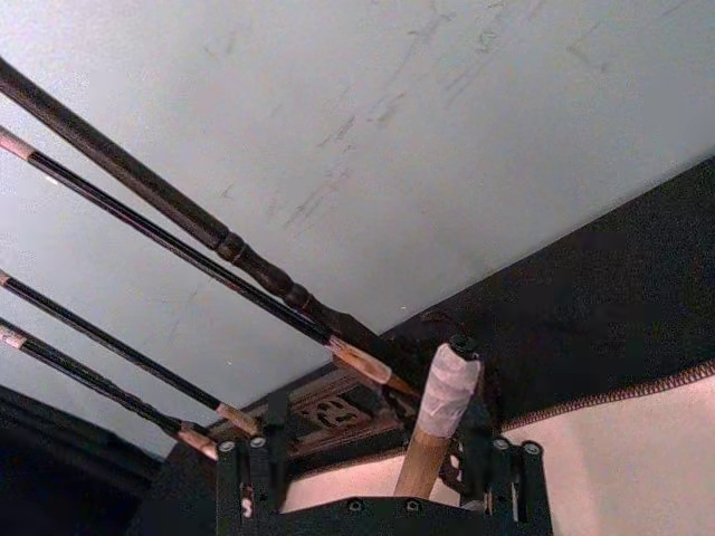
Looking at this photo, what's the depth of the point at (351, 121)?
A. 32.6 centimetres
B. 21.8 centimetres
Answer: A
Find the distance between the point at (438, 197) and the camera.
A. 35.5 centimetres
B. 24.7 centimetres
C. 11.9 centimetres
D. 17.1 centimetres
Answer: A
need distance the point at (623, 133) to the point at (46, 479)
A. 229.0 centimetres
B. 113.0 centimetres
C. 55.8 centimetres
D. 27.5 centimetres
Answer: B
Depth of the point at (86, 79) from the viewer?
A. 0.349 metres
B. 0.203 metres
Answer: A
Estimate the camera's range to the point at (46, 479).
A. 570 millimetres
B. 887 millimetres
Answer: B
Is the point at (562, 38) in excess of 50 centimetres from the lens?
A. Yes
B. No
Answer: B
